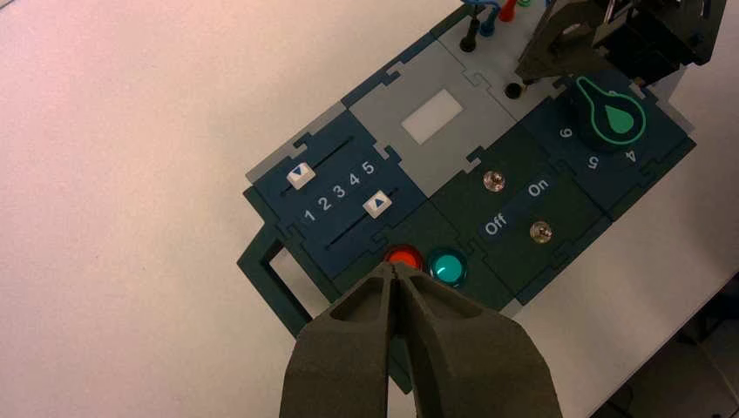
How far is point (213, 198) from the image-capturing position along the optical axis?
38.6cm

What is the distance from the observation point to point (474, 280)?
0.287 meters

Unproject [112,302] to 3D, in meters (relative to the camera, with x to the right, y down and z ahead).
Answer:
(-0.253, 0.090, 0.370)

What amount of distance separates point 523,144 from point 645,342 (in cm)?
23.8

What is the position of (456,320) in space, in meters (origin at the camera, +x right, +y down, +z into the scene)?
(0.020, 0.025, 0.087)

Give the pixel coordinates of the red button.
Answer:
(403, 256)

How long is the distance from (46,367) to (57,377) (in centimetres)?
1.5

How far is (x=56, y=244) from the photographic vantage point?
0.380 m

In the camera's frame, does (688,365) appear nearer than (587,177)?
No

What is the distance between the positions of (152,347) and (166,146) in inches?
7.98

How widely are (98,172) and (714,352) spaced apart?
804mm

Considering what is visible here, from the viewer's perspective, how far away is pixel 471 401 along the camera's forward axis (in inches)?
2.74

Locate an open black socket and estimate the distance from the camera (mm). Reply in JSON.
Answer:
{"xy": [512, 89], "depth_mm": 310}

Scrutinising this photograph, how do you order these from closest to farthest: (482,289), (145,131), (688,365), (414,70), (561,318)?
(482,289) → (414,70) → (561,318) → (145,131) → (688,365)

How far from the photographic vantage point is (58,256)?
0.378 metres

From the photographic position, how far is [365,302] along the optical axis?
3.92 inches

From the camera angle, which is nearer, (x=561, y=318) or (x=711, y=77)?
(x=561, y=318)

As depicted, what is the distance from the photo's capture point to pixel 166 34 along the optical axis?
16.39 inches

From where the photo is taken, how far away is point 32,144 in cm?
39.7
